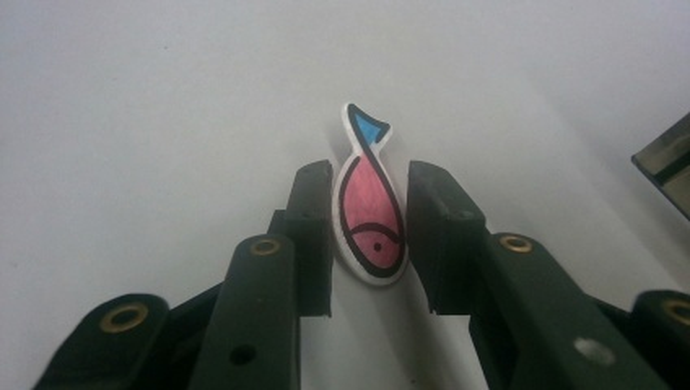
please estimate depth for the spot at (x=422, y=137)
roughly 12.5 cm
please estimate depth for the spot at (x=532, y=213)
roughly 11.2 cm
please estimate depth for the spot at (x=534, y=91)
roughly 13.7 cm
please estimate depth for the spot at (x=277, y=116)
roughly 12.8 cm
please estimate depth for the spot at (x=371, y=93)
roughly 13.4 cm
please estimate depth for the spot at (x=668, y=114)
roughly 13.4 cm
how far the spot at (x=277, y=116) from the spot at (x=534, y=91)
roughly 10.0 cm
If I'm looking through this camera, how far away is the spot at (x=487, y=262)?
roughly 6.7 cm
